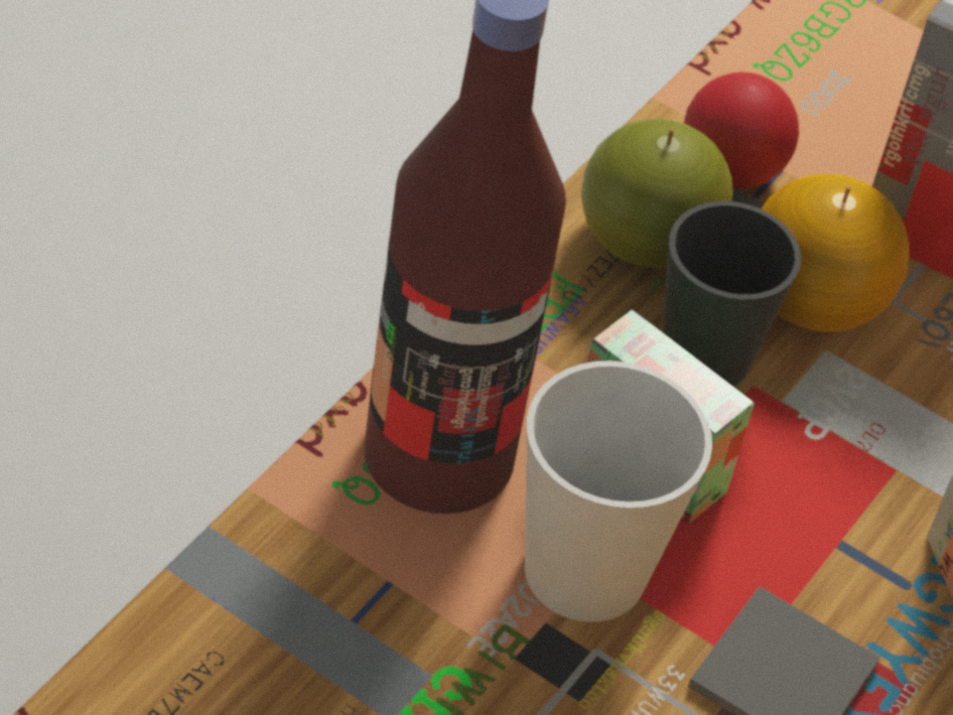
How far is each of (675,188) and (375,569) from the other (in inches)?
10.24

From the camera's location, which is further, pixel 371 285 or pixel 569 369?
pixel 371 285

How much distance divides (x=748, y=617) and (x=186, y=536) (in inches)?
33.07

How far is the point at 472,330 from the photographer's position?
1.095m

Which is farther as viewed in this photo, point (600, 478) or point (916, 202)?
point (916, 202)

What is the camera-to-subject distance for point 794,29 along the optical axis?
1462mm

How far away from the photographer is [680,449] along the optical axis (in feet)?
3.725

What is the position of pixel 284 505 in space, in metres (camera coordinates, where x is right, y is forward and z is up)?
(-0.093, 1.190, -0.072)

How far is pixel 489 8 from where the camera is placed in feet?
3.243

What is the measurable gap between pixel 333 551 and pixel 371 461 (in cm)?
5.2

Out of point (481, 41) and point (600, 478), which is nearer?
point (481, 41)

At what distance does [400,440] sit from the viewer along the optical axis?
1166 millimetres

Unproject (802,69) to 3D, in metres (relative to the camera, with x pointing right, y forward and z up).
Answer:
(0.192, 1.440, 0.170)

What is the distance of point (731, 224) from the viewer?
124.8cm

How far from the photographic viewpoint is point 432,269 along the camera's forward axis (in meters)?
1.072

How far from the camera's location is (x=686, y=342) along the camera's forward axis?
1.241 m

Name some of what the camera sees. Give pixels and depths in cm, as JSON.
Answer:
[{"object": "tile", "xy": [782, 663], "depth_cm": 115.4}, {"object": "cup", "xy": [729, 264], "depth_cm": 126.5}]

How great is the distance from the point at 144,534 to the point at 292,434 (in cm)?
15.7
